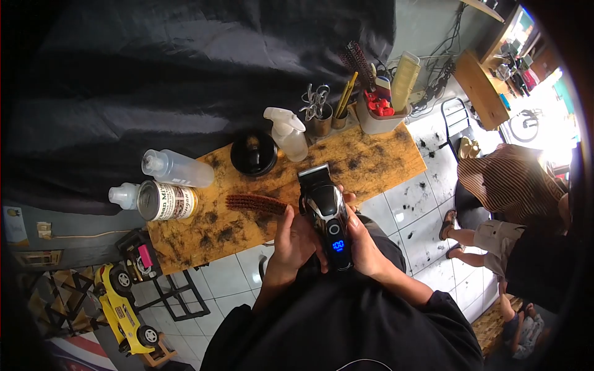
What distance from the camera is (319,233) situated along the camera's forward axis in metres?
0.246

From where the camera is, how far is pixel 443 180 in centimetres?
113.8

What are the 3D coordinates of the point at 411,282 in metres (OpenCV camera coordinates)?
(0.210, 0.164, 0.260)

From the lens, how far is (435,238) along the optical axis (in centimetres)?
111.3

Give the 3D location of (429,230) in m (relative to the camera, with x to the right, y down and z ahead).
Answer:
(1.018, 0.305, 1.130)

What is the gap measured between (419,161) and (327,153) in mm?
226

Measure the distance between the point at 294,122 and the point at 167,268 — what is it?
527 mm

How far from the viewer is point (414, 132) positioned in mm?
1239

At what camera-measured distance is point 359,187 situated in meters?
0.391

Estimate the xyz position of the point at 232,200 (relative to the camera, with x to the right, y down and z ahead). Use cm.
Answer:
(-12.8, 2.2, 38.6)

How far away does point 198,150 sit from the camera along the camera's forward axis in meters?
0.385

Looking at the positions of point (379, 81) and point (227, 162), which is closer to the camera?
point (379, 81)

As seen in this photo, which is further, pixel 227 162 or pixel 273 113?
pixel 227 162

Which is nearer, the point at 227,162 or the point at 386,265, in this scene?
the point at 386,265

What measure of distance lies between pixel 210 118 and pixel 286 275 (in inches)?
12.00

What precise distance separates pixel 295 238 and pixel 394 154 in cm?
29.6

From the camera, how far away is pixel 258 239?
0.408 metres

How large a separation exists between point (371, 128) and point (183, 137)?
1.203 feet

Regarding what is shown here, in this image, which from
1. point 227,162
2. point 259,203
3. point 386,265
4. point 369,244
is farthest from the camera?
point 227,162

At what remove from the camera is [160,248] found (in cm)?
44.1

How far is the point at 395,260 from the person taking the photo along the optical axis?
0.402 m

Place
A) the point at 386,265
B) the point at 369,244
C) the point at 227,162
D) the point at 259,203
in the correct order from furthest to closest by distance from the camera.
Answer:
the point at 227,162, the point at 259,203, the point at 386,265, the point at 369,244

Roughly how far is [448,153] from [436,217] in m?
0.513
